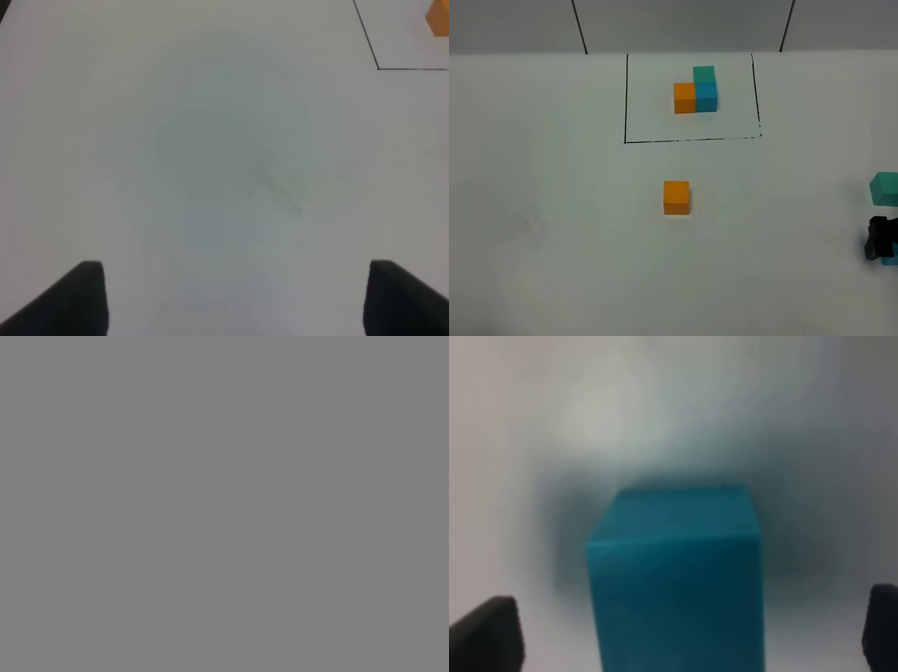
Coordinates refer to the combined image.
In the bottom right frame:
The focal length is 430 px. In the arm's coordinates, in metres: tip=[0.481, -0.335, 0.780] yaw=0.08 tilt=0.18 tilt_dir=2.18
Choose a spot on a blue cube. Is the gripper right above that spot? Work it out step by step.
Blue cube: pixel (676, 581)
Spot straight below the gripper: (683, 610)
Offset right in the image ~ -0.001 m
Offset up in the image ~ 0.016 m
Image right, in the arm's axes = (cos(yaw), sin(yaw)) = (cos(0.08), sin(0.08)) = (0.997, 0.080)
Image up, in the arm's axes = (-sin(yaw), cos(yaw)) = (-0.080, 0.997)
Move = offset right * image right + offset up * image up = -0.001 * (0.997, 0.080) + 0.016 * (-0.080, 0.997) = (-0.002, 0.016) m
New position = tip + move = (0.481, -0.335) + (-0.002, 0.016) = (0.479, -0.319) m
Distance to move = sqrt((-0.002)**2 + 0.016**2) = 0.016 m
Lined up (within 0.02 m)? 0.016 < 0.02, so yes
